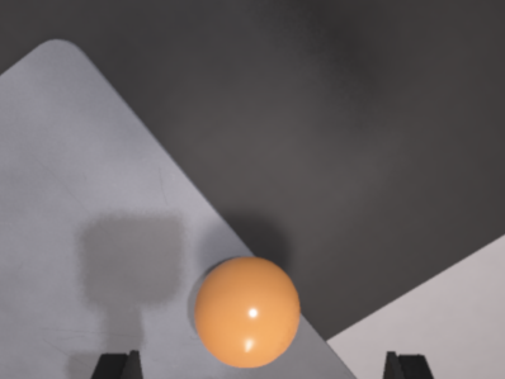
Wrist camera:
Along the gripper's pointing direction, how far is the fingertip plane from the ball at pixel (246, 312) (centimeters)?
3.9 centimeters.

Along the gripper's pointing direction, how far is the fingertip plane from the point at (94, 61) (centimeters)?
7.4 centimeters.

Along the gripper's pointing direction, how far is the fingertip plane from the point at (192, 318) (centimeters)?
7.8 centimeters.

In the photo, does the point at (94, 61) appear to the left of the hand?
Yes.

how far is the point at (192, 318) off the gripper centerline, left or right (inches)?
Left: 1.4 inches.

